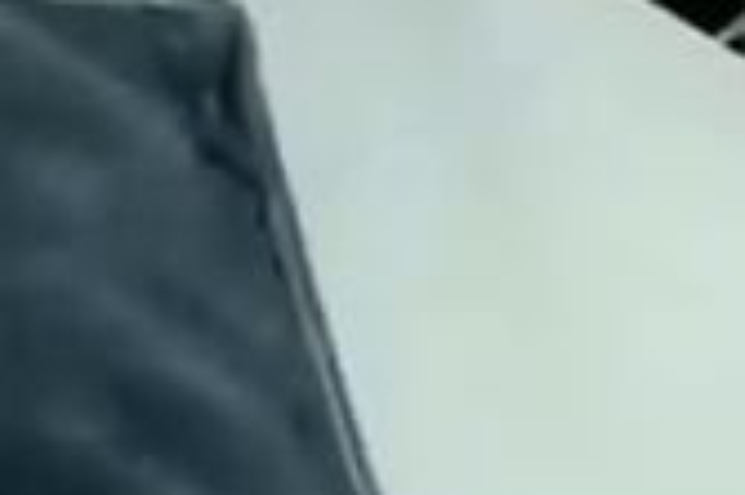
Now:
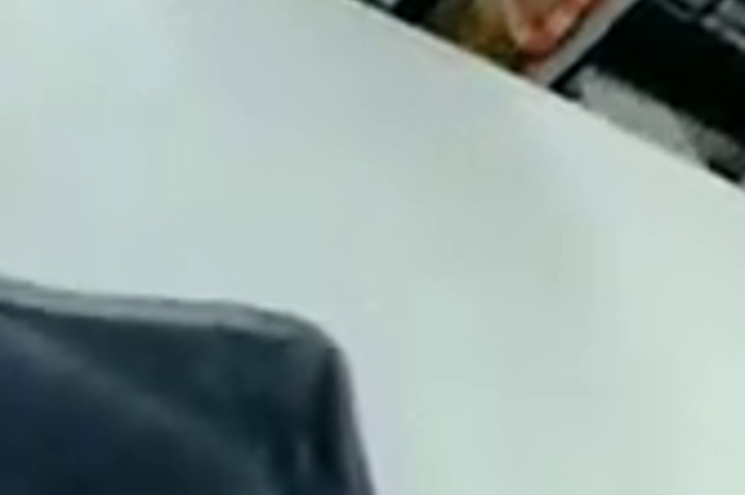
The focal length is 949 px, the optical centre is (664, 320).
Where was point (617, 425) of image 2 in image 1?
[519, 160]
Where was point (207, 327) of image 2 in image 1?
[130, 5]
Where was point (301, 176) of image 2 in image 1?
out of view
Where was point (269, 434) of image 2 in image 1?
[182, 92]
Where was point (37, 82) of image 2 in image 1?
out of view
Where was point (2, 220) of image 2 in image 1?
out of view
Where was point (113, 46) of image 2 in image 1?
out of view
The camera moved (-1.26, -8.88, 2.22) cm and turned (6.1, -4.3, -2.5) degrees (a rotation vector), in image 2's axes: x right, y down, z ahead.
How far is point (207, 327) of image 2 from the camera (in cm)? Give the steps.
Same point in image 1: (130, 5)
Lens distortion: too large to triangulate
Depth by eye ≈ 27.9 cm
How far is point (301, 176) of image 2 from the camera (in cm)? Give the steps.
Same point in image 1: out of view, so can't triangulate
Depth by eye ≈ 40.5 cm
